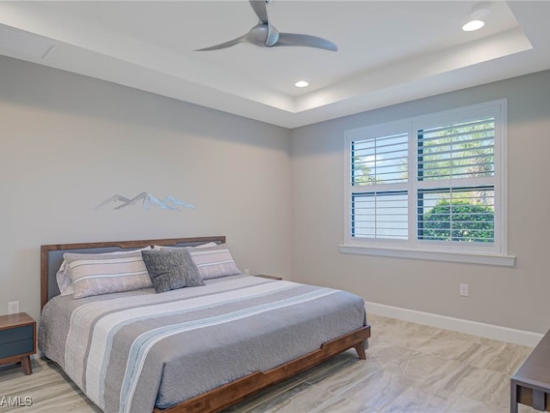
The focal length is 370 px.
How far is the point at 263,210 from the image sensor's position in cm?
514

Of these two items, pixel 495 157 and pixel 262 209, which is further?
pixel 262 209

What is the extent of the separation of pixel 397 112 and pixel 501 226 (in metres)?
1.70

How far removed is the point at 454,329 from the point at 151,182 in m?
3.60

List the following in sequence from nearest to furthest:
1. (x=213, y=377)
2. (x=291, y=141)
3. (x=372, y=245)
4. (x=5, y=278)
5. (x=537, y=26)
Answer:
1. (x=213, y=377)
2. (x=537, y=26)
3. (x=5, y=278)
4. (x=372, y=245)
5. (x=291, y=141)

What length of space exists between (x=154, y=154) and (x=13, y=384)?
237cm

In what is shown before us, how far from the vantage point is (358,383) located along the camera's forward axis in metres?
2.71

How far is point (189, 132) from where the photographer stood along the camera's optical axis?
433cm

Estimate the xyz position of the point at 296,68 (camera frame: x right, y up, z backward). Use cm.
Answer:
(22, 145, -384)

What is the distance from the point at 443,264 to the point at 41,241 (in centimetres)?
397

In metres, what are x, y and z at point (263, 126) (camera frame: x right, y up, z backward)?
(-0.16, 1.13, -5.17)

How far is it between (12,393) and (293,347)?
6.49 feet

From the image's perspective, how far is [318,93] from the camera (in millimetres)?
4462

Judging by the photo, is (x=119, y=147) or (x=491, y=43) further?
(x=119, y=147)

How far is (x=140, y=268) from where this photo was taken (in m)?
3.36

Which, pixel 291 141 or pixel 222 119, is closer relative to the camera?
pixel 222 119

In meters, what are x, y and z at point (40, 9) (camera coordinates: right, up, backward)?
(-1.73, 1.45, -2.69)

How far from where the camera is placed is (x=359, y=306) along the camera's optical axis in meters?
3.18

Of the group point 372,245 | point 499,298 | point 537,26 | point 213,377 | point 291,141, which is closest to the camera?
point 213,377

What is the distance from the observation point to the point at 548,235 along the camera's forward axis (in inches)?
132

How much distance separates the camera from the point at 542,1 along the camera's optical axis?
7.45 feet

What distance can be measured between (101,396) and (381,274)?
3.33 metres

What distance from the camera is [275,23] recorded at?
9.72 ft
